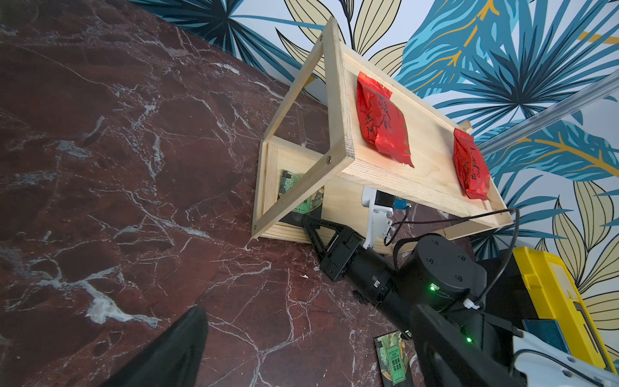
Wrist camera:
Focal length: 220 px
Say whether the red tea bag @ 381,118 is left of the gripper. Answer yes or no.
No.
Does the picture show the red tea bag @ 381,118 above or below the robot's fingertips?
In the picture, the red tea bag @ 381,118 is above the robot's fingertips.
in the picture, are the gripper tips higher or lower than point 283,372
The gripper tips are higher in the picture.
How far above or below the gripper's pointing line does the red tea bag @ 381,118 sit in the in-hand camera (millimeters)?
In the tool frame, the up-or-down offset from the tool line to the red tea bag @ 381,118 is 53 mm up.
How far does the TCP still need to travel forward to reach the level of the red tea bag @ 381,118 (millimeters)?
The remaining forward travel before the fingers are even with the red tea bag @ 381,118 is 156 mm.
